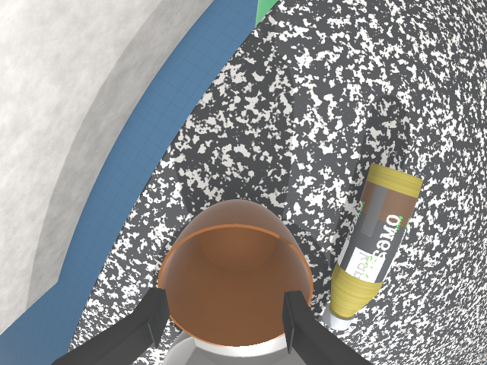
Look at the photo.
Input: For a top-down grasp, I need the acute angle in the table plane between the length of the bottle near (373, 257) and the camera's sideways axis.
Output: 76°
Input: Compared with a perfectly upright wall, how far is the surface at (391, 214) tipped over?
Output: 69°
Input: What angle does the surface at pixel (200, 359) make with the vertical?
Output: 28°
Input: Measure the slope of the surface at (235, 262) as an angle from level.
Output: 0°
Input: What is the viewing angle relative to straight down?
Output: 11°
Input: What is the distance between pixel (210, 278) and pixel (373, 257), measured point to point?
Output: 13 centimetres
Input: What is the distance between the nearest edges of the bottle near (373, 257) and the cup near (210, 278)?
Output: 5 centimetres
